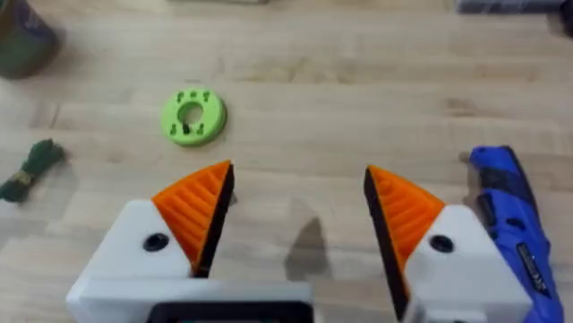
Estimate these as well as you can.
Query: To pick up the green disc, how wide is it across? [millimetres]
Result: 90 mm
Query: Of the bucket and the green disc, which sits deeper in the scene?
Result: The bucket
